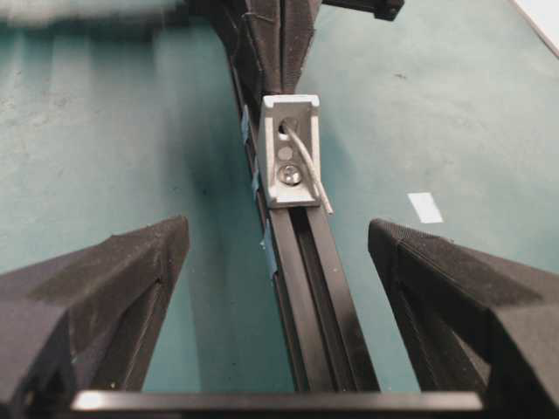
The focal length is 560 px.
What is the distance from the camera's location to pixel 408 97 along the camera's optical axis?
298mm

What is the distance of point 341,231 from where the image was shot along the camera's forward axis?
9.13 inches

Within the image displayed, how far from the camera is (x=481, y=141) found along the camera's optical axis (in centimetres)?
27.9

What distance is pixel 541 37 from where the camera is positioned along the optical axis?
0.354 metres

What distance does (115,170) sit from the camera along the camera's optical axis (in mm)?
244

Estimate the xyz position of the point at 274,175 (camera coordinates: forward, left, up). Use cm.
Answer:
(19.3, -0.2, 1.1)

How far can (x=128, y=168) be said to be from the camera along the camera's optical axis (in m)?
0.245

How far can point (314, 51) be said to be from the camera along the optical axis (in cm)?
32.0

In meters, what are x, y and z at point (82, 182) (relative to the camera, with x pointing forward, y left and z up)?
(0.238, 0.080, 0.010)

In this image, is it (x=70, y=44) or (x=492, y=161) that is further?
(x=70, y=44)

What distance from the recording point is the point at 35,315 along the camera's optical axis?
9.2cm

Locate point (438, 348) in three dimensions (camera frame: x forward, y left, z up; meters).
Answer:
(0.130, -0.039, -0.033)

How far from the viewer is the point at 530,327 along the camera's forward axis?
89 mm

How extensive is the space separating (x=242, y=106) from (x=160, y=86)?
73 millimetres

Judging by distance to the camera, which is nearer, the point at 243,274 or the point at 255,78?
the point at 255,78

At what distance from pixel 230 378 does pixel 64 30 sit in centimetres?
22.7

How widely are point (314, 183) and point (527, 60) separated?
21.4 centimetres

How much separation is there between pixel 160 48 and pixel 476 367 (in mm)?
246

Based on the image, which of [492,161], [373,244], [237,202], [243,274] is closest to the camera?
[373,244]

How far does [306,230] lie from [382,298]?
1.83 inches

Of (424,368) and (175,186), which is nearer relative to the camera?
(424,368)

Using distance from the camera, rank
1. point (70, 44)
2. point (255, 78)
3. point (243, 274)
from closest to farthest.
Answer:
point (255, 78)
point (243, 274)
point (70, 44)

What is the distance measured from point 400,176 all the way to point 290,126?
82 mm
